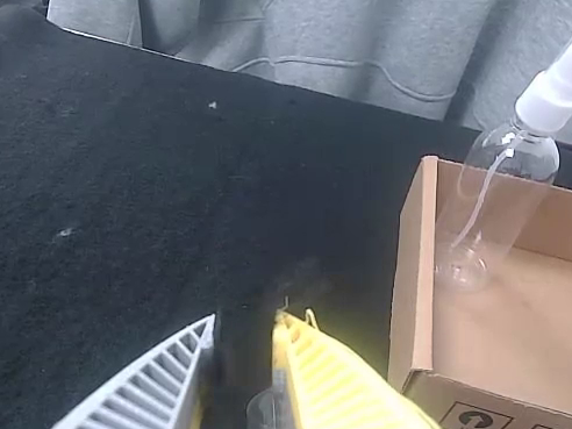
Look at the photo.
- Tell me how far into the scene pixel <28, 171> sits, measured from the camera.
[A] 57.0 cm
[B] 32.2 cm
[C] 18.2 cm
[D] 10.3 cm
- [B]
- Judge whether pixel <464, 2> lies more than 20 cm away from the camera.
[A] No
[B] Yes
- [B]
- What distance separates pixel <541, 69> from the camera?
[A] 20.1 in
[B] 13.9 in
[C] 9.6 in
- [A]
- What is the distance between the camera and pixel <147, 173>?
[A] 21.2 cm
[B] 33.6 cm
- [B]
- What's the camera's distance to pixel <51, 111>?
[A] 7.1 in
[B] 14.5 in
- [B]
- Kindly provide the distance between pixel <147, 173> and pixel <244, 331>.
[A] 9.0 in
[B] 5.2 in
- [B]
